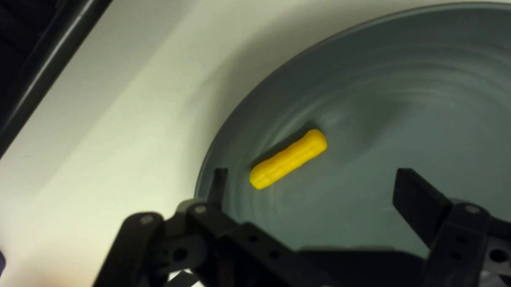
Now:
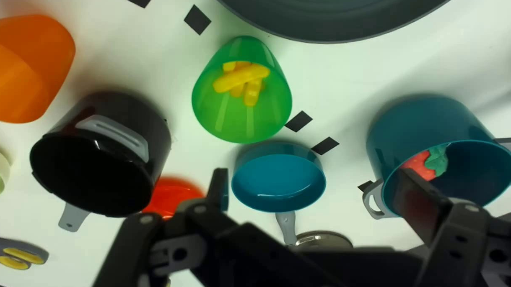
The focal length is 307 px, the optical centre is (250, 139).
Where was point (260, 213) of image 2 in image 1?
out of view
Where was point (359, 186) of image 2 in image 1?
out of view
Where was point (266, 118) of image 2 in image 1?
out of view
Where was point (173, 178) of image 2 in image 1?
out of view
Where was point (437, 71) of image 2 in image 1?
out of view
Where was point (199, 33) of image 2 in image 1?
out of view
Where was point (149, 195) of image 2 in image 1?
out of view
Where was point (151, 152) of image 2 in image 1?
out of view
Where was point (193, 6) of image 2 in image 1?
out of view
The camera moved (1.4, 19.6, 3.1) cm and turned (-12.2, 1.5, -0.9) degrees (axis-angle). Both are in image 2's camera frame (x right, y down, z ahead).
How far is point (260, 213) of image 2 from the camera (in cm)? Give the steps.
In image 1: out of view, so can't triangulate
Estimated depth ≈ 46.1 cm
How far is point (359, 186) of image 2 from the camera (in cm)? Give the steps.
In image 1: out of view, so can't triangulate
Estimated depth ≈ 41.7 cm
